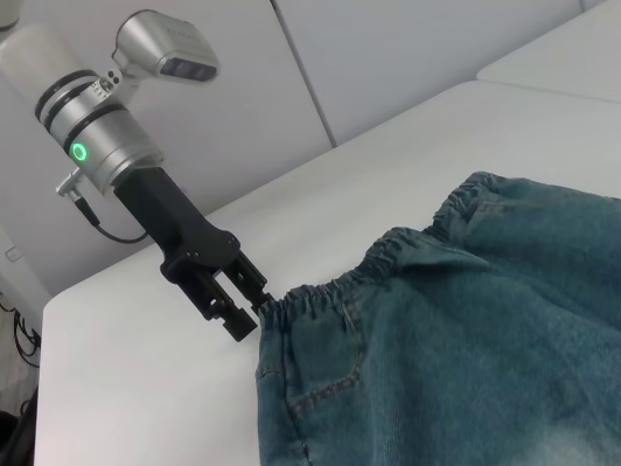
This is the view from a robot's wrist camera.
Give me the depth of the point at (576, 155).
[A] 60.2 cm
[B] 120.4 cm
[A]

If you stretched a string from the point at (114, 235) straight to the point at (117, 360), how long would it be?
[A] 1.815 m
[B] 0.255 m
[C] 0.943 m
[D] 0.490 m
[B]

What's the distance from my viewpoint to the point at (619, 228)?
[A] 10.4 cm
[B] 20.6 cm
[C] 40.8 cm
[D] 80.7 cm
[C]

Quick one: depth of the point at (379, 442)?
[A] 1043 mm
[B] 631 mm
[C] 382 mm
[C]

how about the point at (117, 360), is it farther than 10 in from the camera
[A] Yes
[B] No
[A]

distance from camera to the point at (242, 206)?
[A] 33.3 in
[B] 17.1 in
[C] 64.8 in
[A]

